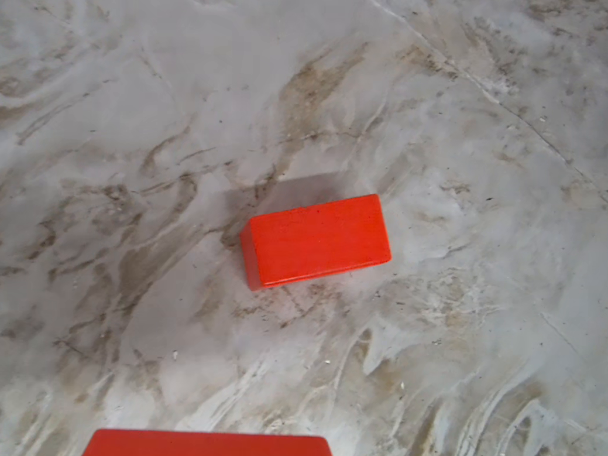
Is the surface at (333,231) nearer to the point the photo was taken from than the surface at (559,311)? Answer yes or no.
Yes.
Where along the depth axis is the surface at (243,158), counting from the camera in centimeters?
20.9 cm.
What's the distance from my viewpoint to the surface at (267,400) in centimeters?
18.8 cm.
